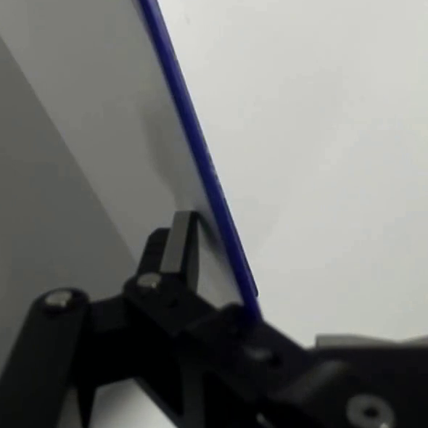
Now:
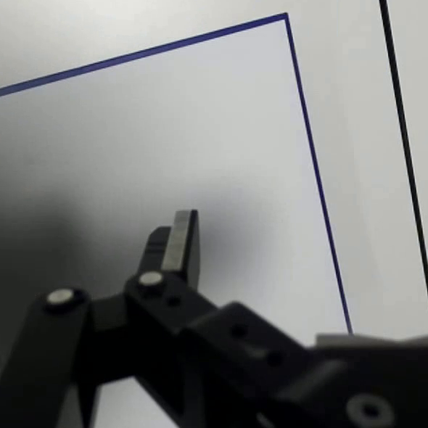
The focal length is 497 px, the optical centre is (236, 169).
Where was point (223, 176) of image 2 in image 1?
[327, 19]
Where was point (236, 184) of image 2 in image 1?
[337, 27]
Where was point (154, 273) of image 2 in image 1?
on the gripper
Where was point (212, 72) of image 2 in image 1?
out of view
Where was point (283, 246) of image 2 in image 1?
[372, 85]
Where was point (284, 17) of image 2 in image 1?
out of view
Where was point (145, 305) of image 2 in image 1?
on the gripper
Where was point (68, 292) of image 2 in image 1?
on the gripper
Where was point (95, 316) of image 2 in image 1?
on the gripper
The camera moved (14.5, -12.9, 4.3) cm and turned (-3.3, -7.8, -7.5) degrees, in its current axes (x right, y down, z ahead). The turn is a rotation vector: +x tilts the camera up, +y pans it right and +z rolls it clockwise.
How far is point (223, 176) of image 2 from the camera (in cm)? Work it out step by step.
Match in image 1: (327, 19)
Lens distortion: small
Corrected for the turn = (327, 19) rotated by (3.3, 7.8, 7.5) degrees = (424, -1)
Parallax in x = 424 − 223 = 201 px
Pixels from centre = 424 − 236 = 188 px
Depth = (focal length × move right − pixels from centre × move ahead) / parallax = (497 × 14.5 − 188 × 4.3) / 201 = (7206.5 − 808.4) / 201 = 6398.1 / 201 = 31.8 cm
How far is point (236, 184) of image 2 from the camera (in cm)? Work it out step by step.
Match in image 1: (337, 27)
Lens distortion: small
Corrected for the turn = (337, 27) rotated by (3.3, 7.8, 7.5) degrees = (433, 9)
Parallax in x = 433 − 236 = 197 px
Pixels from centre = 433 − 236 = 197 px
Depth = (focal length × move right − pixels from centre × move ahead) / parallax = (497 × 14.5 − 197 × 4.3) / 197 = (7206.5 − 847.1) / 197 = 6359.4 / 197 = 32.3 cm
